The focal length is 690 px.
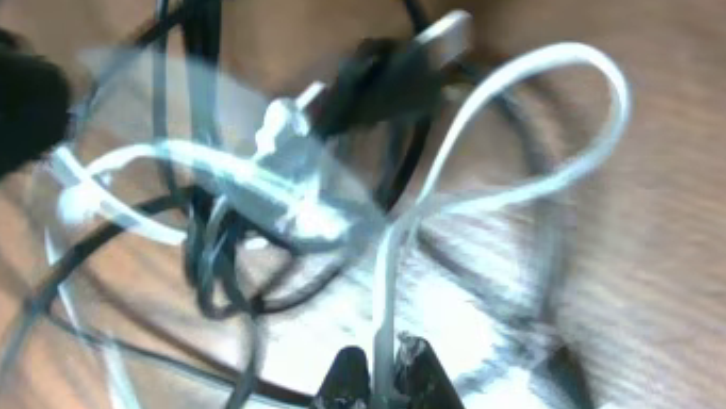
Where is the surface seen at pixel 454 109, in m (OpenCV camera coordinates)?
(0.030, -0.031, 0.225)

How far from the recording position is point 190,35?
260mm

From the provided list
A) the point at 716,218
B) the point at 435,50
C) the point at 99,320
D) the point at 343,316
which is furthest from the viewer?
the point at 99,320

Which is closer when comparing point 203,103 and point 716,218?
point 716,218

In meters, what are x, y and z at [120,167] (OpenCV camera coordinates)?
(-0.100, -0.016, 0.285)

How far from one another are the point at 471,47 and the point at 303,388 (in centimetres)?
13.4

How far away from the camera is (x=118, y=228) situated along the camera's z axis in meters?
0.29

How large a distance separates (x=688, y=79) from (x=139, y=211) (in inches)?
8.15

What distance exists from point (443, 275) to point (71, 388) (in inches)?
7.06

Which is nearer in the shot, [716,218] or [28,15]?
[716,218]

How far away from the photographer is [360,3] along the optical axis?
0.775 ft

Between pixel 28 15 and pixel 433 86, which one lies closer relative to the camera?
pixel 433 86

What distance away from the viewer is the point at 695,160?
7.73 inches

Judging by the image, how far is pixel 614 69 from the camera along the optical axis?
0.668 feet

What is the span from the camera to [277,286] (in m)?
0.26

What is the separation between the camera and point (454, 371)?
0.23 m

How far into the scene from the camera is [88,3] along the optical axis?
288 millimetres

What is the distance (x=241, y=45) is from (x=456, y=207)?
0.335 ft

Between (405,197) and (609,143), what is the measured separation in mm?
68

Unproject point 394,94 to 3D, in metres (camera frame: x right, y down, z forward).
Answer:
(0.010, -0.035, 0.217)

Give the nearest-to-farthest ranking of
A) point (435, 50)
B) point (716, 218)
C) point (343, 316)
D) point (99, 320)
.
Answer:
point (716, 218)
point (435, 50)
point (343, 316)
point (99, 320)

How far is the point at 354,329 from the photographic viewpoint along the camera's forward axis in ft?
0.80

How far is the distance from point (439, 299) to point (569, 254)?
4.5 centimetres
